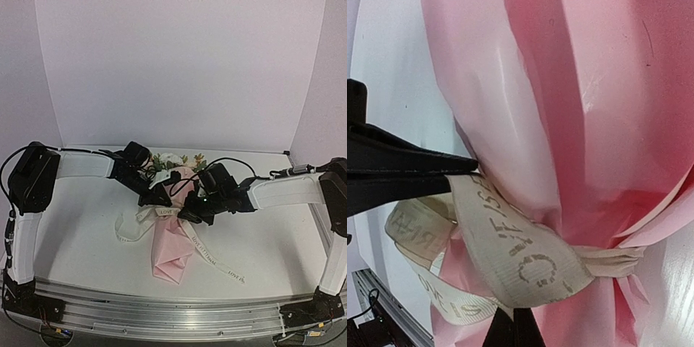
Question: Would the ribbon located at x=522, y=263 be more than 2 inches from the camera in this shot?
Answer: yes

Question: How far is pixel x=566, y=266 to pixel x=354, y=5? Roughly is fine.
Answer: about 29 inches

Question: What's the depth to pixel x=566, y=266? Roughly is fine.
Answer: about 3 inches

